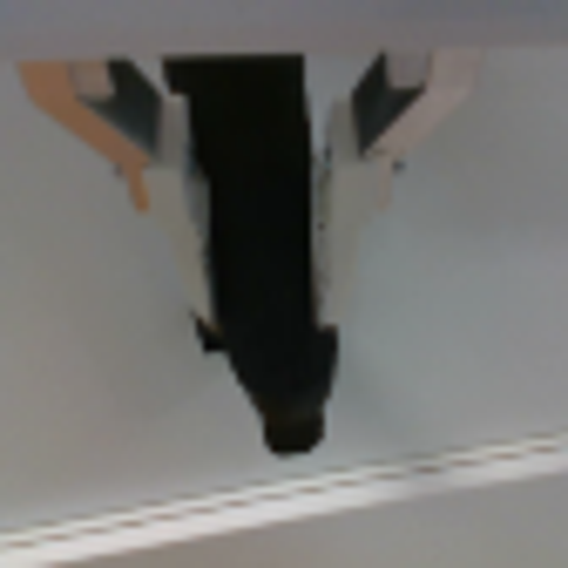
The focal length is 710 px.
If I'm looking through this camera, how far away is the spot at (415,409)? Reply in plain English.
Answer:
I'd say 36.0cm.
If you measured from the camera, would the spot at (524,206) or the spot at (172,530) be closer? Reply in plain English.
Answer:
That would be the spot at (524,206).
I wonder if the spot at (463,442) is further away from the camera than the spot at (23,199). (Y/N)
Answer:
Y.
